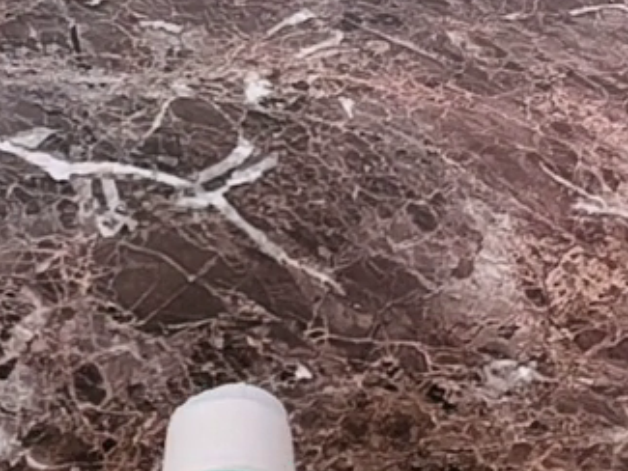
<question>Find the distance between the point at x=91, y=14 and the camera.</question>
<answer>228 millimetres.</answer>
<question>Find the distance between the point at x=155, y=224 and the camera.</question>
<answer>179 millimetres.</answer>
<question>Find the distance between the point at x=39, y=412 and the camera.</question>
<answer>144 millimetres.</answer>
